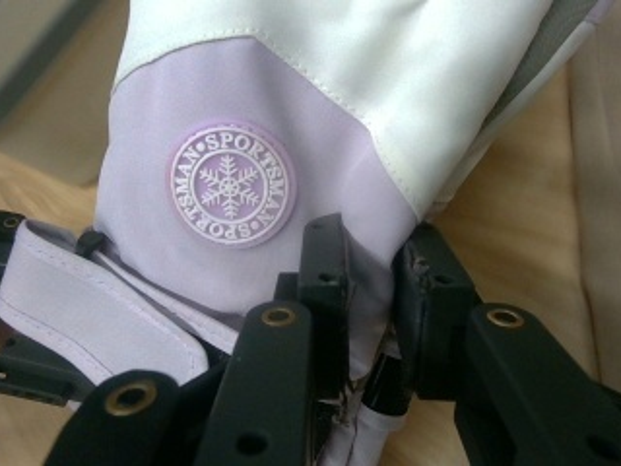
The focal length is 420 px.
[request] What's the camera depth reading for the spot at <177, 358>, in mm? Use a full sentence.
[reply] From the viewpoint of this photo, the spot at <177, 358> is 105 mm away.
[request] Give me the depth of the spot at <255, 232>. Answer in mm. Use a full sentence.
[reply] The spot at <255, 232> is at a depth of 102 mm.
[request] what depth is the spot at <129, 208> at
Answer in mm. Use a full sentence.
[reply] The spot at <129, 208> lies at roughly 111 mm from the camera.
